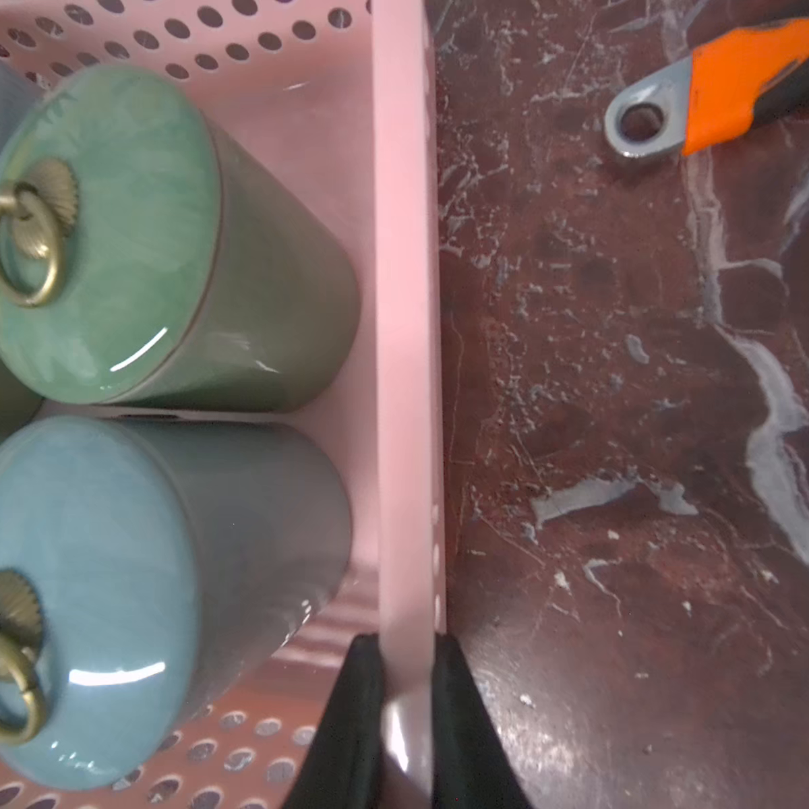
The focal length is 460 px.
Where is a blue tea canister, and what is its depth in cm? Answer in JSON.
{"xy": [150, 549], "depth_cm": 9.8}
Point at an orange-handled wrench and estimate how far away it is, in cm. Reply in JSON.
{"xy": [765, 69], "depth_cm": 13.1}
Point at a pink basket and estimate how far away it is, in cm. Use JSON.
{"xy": [311, 77], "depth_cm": 18.8}
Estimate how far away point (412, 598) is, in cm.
8.5
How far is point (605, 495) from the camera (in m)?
0.152
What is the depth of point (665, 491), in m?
0.146
